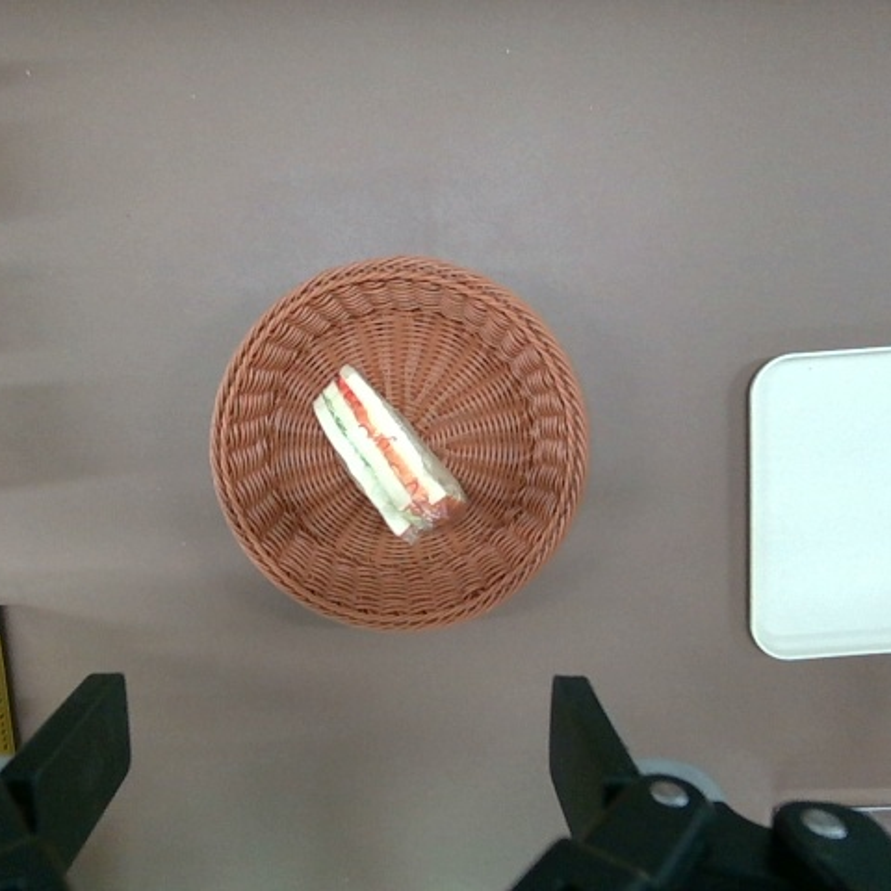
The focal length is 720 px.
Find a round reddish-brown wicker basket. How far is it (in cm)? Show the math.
Location: (262, 502)
Edges: (212, 442), (587, 442)
Size in pixels = 587 − 212 = 375 px
True size ≈ 29.2 cm
Depth = focal length × true size / size in pixels = 720 × 29.2 / 375 = 56.1 cm
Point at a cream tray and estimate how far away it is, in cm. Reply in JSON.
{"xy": [877, 502], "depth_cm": 61.2}
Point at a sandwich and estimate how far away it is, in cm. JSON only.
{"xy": [385, 453], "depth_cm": 52.1}
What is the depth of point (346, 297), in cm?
56.0
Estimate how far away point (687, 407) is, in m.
0.606
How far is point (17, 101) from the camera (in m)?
0.586
